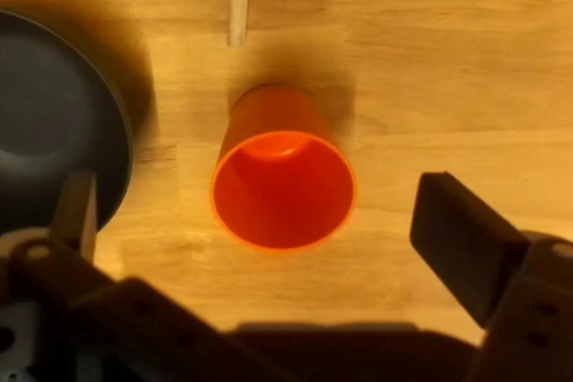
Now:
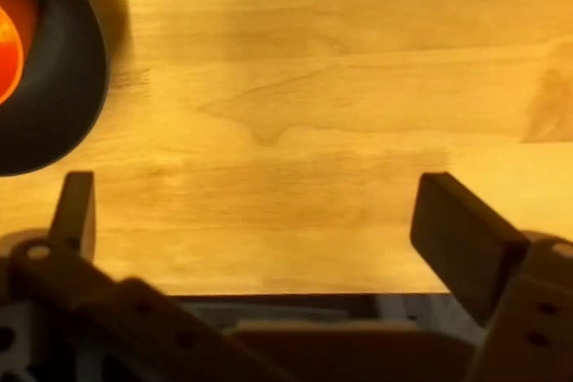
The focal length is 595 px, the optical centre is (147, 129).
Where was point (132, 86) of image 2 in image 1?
[158, 162]
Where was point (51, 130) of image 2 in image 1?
hidden
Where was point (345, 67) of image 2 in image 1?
[382, 147]
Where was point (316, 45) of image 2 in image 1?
[352, 125]
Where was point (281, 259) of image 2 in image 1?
hidden
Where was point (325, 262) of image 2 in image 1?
hidden
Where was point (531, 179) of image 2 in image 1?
out of view
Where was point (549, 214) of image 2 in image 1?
out of view
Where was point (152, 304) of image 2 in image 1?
on the gripper
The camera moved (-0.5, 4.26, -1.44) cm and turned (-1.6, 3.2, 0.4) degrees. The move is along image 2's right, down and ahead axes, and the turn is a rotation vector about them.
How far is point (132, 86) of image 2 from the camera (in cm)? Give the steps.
Same point in image 1: (158, 162)
Lens distortion: small
Corrected for the turn = (158, 162) rotated by (1.6, -3.2, -0.4) degrees = (125, 145)
Parallax in y = 145 - 86 = 59 px
Pixels from centre = 145 - 129 = 16 px
Depth = (focal length * move down - pixels from centre * move ahead) / parallax = (595 * 4.26 - 16 * (-1.44)) / 59 = (2534.7 - (-23.04)) / 59 = 2557.74 / 59 = 43.4 cm
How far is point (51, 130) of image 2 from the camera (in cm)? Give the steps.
Same point in image 1: hidden, so can't triangulate
Depth ≈ 41.2 cm
